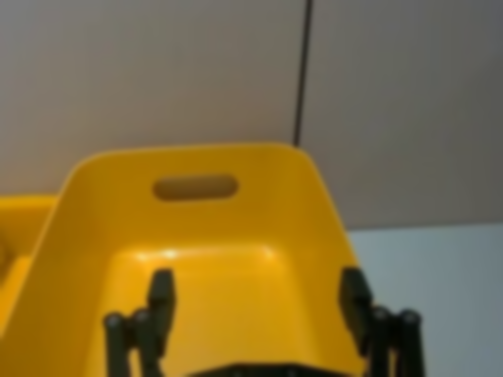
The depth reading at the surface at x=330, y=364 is 29.3 centimeters.
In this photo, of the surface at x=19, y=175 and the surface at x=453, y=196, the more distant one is the surface at x=453, y=196.
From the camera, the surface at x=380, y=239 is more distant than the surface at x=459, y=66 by 9.8 centimeters.
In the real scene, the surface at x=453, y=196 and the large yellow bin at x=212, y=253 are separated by 26.1 centimeters, point to point.
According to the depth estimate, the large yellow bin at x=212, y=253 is 41.0 centimeters from the camera.
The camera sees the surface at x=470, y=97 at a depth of 35.8 centimeters.
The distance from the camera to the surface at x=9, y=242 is 38.1 centimeters.
